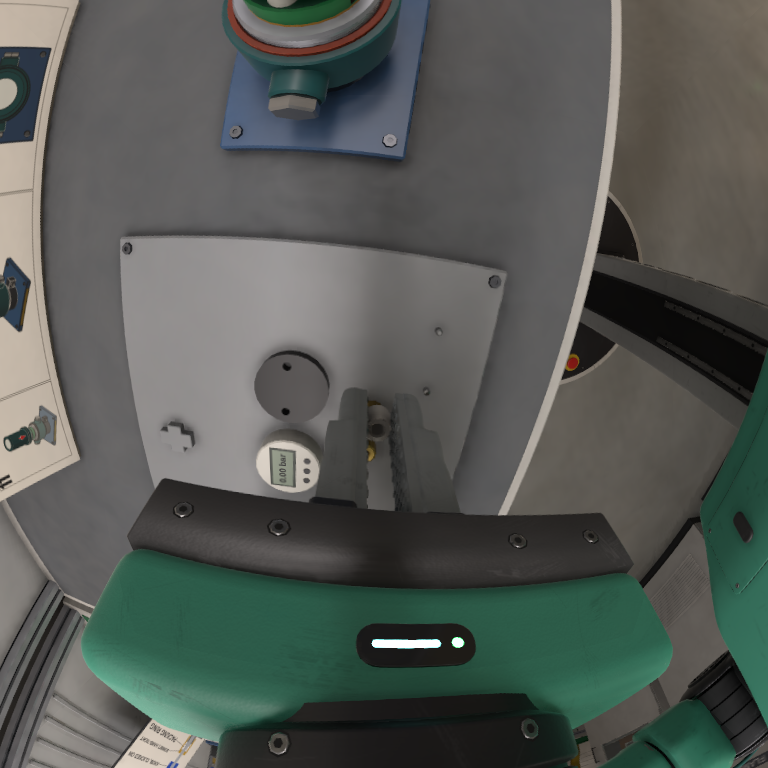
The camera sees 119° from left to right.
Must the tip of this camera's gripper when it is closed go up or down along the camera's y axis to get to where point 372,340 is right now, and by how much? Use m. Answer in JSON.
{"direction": "up", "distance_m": 0.039}

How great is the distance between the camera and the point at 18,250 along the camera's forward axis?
0.552 ft

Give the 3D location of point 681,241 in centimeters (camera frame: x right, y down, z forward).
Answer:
(112.0, -53.6, 99.4)

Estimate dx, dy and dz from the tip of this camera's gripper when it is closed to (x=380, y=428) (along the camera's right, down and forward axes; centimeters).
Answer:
(0.1, 0.8, -0.1)

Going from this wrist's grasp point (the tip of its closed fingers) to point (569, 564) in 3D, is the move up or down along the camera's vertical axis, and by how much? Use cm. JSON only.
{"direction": "down", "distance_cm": 2.7}

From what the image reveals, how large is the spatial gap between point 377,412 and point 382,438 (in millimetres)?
12

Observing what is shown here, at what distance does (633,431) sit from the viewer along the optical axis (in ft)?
4.414

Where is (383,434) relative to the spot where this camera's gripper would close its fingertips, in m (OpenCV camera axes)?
(0.002, 0.010, -0.006)

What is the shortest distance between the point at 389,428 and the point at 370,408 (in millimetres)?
13

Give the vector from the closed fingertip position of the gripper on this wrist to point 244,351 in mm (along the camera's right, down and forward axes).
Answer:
(-89, -33, 66)

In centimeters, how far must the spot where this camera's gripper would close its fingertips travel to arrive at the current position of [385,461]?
11.7

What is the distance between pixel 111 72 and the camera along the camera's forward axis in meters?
0.141

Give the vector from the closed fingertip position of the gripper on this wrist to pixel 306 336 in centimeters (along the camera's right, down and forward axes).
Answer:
(-4.6, -4.2, 6.4)

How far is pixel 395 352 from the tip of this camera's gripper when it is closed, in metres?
0.078

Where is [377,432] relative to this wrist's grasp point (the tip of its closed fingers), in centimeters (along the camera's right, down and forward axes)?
(0.0, 1.0, -0.3)

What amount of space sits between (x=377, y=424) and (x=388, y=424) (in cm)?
1.2

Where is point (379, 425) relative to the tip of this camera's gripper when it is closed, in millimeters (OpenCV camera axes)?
(1, 7, 2)

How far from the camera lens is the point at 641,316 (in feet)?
1.890

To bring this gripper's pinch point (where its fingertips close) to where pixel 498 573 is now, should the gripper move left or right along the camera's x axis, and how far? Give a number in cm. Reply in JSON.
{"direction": "right", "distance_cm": 2.5}

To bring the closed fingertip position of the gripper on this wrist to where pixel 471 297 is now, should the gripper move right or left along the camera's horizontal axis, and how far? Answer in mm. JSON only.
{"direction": "right", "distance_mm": 57}
